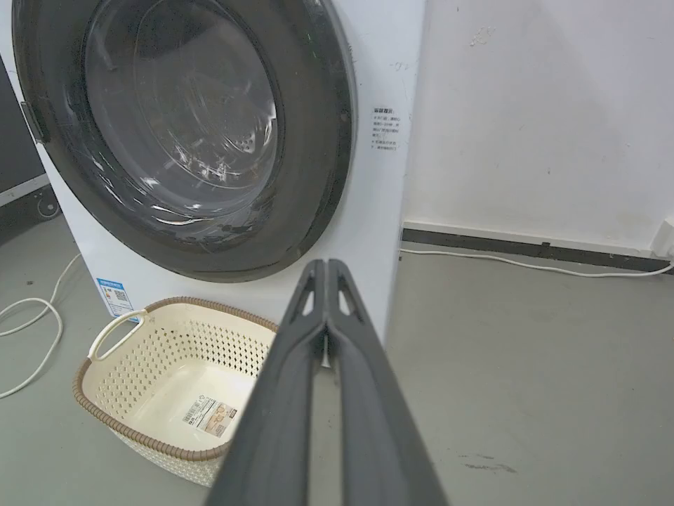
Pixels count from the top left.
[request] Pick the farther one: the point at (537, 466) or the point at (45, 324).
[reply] Probably the point at (45, 324).
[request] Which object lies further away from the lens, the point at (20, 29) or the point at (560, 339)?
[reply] It would be the point at (560, 339).
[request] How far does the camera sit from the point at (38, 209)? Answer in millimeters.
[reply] I'd say 1193 millimeters.
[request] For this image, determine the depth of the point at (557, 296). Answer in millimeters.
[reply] Estimated at 894 millimeters.
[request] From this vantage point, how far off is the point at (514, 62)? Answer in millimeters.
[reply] Roughly 800 millimeters from the viewpoint.
